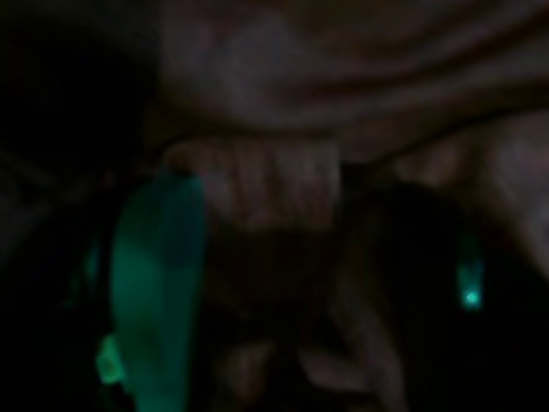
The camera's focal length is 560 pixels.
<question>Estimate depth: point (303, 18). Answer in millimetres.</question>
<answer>99</answer>
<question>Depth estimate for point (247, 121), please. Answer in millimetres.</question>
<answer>104</answer>
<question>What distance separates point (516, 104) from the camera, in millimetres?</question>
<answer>104</answer>
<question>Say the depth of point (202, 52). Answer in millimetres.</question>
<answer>100</answer>
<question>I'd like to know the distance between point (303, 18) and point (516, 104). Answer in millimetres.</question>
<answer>42</answer>
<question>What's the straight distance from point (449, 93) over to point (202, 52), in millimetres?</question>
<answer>45</answer>
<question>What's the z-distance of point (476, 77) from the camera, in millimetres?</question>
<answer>103</answer>
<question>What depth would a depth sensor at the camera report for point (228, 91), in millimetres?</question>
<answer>102</answer>
